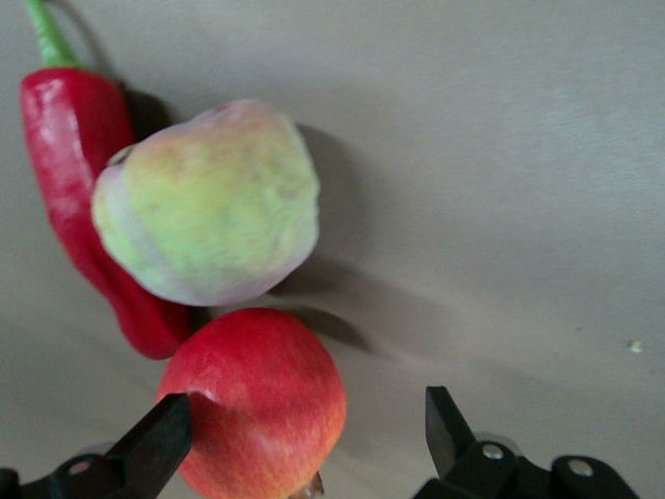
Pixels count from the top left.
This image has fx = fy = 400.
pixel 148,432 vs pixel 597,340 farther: Pixel 597,340.
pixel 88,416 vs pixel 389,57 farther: Pixel 88,416.
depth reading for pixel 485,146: 161 millimetres.
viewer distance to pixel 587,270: 169 millimetres.
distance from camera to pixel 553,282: 173 millimetres.
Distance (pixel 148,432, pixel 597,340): 183 millimetres.
